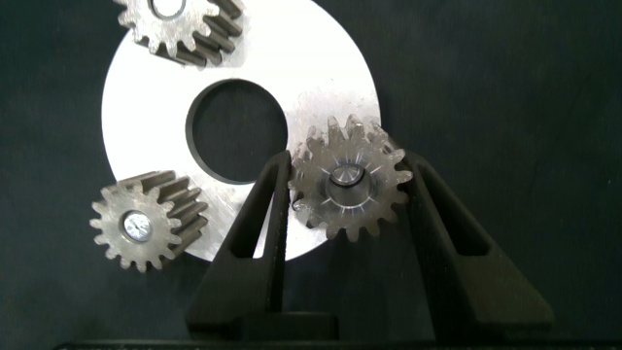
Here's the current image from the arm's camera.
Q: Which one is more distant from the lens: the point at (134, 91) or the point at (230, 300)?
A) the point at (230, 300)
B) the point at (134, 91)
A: B
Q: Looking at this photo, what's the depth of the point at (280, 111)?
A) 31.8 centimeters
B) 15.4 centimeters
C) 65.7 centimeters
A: B
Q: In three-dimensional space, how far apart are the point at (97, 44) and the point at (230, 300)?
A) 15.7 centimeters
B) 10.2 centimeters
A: A
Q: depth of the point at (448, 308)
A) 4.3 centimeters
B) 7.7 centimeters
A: B
